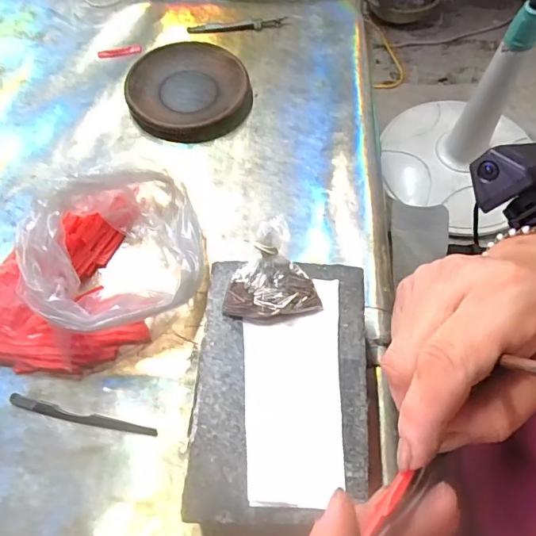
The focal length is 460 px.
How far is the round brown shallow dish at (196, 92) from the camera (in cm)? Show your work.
Opposite edges: (124, 92), (252, 92)
Physical size ≈ 12.2 cm
Size in the image = 252 - 124 = 128 px
Depth = focal length * physical size / size in the image = 460 * 12.2 / 128 = 43.8 cm
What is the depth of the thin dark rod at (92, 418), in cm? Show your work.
Opposite edges: (9, 399), (155, 436)
Physical size ≈ 10.3 cm
Size in the image = sqrt((155 - 9)^2 + (436 - 399)^2) = 151 px
Depth = focal length * physical size / size in the image = 460 * 10.3 / 151 = 31.4 cm
